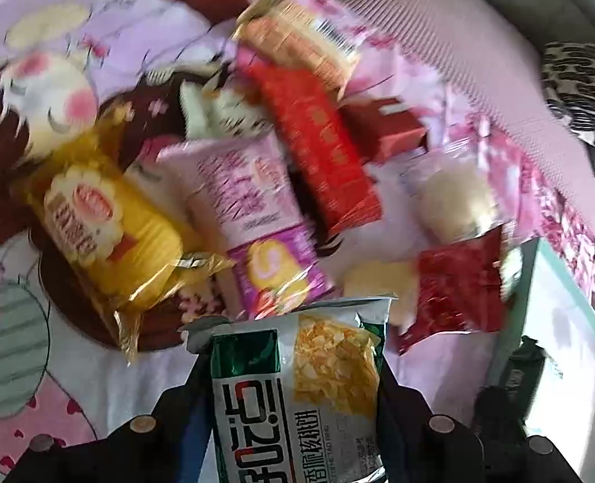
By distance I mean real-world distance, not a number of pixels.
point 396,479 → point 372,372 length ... 3.2 centimetres
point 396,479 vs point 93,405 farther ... Point 93,405
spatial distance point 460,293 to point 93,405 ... 19.5 centimetres
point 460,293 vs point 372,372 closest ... Point 372,372
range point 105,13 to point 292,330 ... 26.7 centimetres
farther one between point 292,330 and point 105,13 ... Point 105,13
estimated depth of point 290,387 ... 9.1 centimetres
